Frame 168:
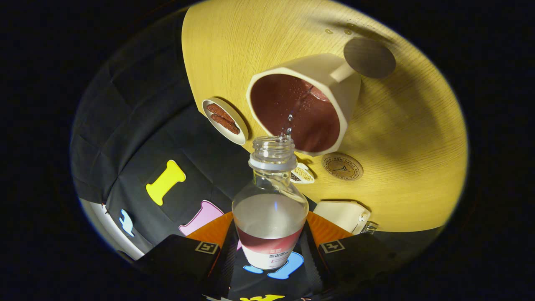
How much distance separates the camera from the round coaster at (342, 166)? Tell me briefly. I'd say 10.7 in.
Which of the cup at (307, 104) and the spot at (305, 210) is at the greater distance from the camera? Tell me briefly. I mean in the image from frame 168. I'd go with the cup at (307, 104).
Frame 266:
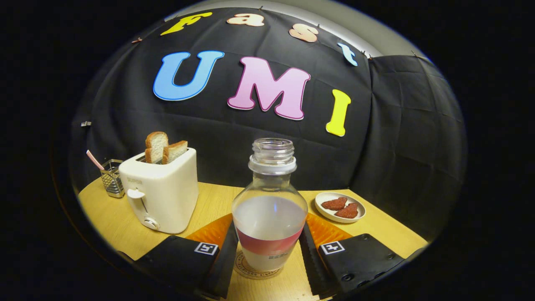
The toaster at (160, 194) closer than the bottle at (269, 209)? No
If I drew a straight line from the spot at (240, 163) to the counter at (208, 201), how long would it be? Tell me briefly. Around 9.7 in.
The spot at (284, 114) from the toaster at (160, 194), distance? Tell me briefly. Close to 22.2 in.
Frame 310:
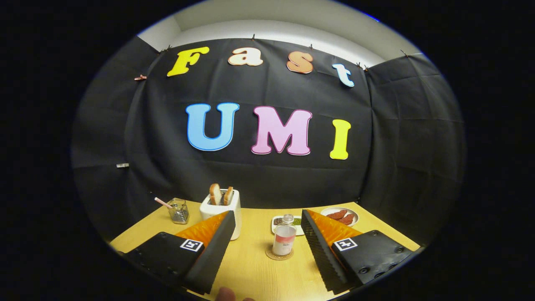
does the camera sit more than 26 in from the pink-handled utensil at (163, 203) No
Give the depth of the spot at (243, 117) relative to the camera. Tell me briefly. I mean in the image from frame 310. The depth is 28.6 in.
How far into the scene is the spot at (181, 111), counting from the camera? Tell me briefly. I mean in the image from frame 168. Roughly 29.5 in from the viewpoint.
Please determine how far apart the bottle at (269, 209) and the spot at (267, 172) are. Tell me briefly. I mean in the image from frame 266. My estimate is 1.2 in.
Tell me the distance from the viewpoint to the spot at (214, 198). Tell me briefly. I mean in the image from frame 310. I'd say 17.1 in.
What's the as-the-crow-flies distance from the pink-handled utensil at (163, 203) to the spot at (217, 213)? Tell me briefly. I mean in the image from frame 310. 11.2 in or so.
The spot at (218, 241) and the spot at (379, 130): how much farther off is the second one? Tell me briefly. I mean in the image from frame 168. Approximately 2.9 in.
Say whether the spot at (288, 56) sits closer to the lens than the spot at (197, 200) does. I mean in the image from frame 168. Yes
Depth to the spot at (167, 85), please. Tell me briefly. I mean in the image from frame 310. The depth is 23.7 in.
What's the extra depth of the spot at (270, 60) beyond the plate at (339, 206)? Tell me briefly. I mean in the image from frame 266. 4.3 in behind.
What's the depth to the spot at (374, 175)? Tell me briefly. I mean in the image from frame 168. Close to 8.8 in.
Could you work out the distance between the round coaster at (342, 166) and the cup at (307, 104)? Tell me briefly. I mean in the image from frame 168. 7.5 in
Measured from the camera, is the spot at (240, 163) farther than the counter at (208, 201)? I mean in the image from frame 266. Yes
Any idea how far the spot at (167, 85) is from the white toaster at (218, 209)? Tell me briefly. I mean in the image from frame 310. That's roughly 37.1 in.
